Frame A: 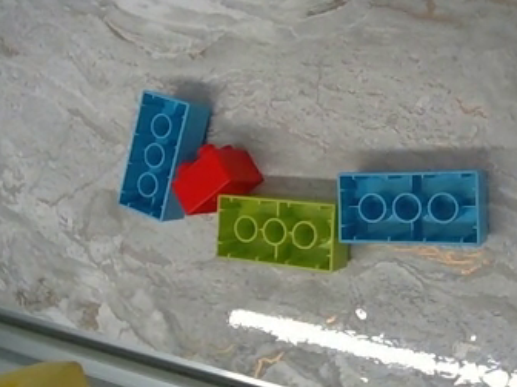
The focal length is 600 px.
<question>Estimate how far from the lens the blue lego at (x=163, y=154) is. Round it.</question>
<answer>It's roughly 13 inches from the lens.</answer>
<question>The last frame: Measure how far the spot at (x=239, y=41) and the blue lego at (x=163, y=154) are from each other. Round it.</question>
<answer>Roughly 3 inches in a straight line.</answer>
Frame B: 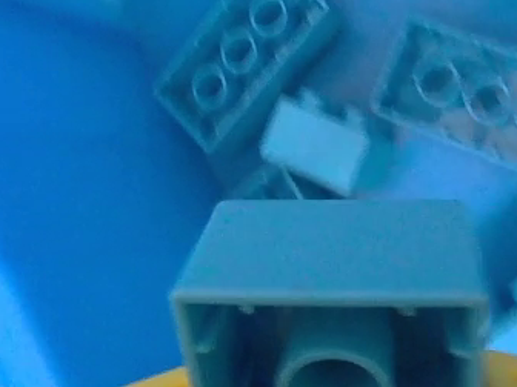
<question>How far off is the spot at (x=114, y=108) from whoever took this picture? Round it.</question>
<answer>Somewhere near 8 inches.</answer>
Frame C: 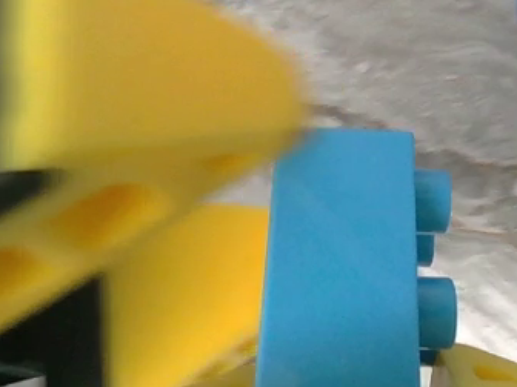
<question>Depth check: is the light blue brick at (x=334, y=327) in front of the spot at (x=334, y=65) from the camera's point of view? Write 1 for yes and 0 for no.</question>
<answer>1</answer>
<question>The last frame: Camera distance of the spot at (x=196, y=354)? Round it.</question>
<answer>Depth: 5 inches.</answer>
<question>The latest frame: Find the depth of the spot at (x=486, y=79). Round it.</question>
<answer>Maybe 14 inches.</answer>
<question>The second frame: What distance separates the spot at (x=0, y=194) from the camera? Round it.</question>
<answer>It's roughly 6 inches from the lens.</answer>
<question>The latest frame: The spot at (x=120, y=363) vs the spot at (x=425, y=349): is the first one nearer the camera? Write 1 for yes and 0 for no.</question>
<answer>0</answer>
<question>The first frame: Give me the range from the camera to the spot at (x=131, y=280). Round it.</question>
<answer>About 14 inches from the camera.</answer>
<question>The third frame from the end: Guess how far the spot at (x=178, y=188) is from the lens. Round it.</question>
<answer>I'd say 12 inches.</answer>
